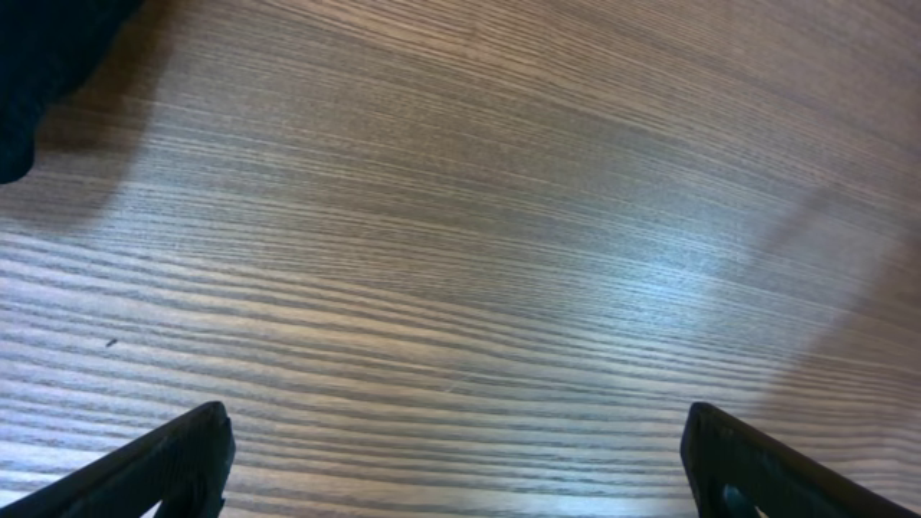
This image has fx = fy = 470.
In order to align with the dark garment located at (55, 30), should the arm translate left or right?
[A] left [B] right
[A] left
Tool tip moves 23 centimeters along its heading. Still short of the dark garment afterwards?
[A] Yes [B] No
[B] No
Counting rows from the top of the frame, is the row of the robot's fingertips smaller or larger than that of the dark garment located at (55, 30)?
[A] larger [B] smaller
[A] larger
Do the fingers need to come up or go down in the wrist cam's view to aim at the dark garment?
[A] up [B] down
[A] up
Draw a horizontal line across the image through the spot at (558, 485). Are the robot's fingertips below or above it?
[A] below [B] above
[B] above
